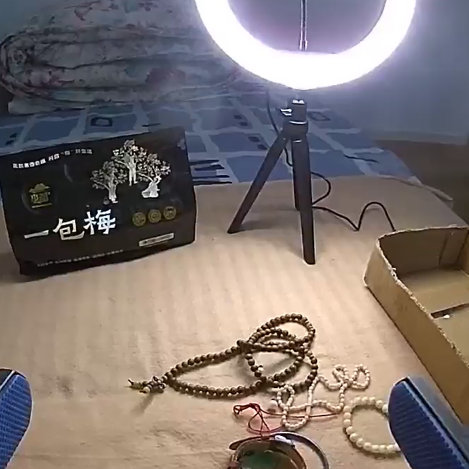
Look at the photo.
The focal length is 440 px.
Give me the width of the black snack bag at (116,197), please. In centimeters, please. approximately 14.7 cm
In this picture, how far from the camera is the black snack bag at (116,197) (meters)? approximately 0.518 m
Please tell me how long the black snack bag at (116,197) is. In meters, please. approximately 0.234 m
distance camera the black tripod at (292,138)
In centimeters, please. approximately 52.6 cm
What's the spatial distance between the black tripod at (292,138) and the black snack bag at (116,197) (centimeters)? approximately 23.1 cm
